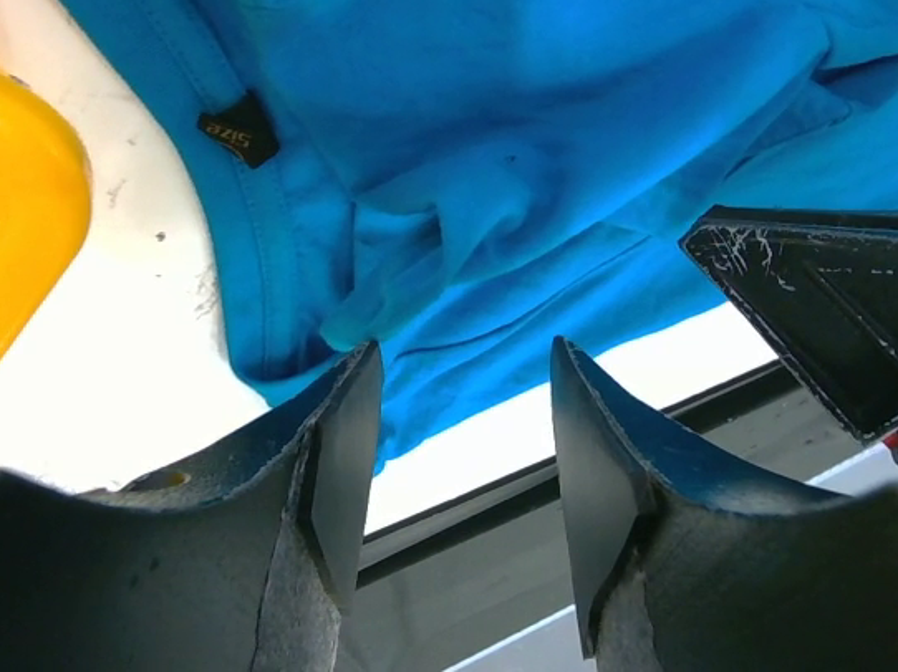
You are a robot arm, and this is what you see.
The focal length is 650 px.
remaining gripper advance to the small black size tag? 0.053 m.
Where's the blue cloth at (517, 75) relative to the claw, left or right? Right.
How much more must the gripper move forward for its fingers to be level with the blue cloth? 0.084 m.
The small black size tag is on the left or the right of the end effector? Left.
